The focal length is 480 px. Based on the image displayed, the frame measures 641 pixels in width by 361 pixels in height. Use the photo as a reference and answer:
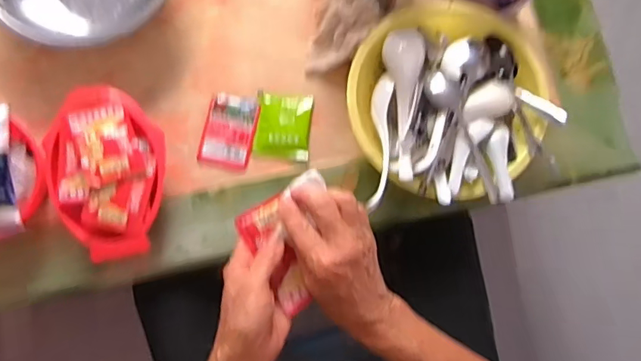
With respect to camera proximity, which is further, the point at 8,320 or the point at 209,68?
the point at 8,320

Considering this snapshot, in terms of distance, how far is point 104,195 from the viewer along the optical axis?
1.953 ft

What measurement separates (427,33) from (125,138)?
41.6 centimetres

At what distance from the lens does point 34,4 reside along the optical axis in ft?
2.14

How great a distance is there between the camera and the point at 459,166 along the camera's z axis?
593 millimetres

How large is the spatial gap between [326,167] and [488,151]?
21.2 cm

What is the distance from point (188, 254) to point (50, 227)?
0.19m

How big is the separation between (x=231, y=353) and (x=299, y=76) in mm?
414

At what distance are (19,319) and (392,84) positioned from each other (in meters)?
1.53

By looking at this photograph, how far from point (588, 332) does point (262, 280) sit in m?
1.65

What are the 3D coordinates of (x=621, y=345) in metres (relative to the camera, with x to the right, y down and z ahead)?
(0.977, 0.534, 1.550)

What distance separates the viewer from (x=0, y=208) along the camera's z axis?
57.8 centimetres

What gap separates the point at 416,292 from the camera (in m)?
0.72

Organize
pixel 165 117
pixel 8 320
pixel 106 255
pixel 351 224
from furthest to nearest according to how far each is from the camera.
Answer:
1. pixel 8 320
2. pixel 165 117
3. pixel 106 255
4. pixel 351 224

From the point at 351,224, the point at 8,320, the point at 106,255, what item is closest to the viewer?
the point at 351,224

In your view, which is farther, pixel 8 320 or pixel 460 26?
pixel 8 320

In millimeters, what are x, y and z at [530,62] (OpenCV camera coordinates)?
(274, -154, 623)

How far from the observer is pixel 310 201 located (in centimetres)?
40.9

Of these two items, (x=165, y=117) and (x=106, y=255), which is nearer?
(x=106, y=255)

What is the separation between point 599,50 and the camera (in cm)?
67.9

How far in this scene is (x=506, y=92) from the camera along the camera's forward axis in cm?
61.9

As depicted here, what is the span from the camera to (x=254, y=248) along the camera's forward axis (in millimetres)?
432

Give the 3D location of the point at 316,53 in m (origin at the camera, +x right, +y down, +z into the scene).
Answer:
(-0.006, -0.180, 0.675)
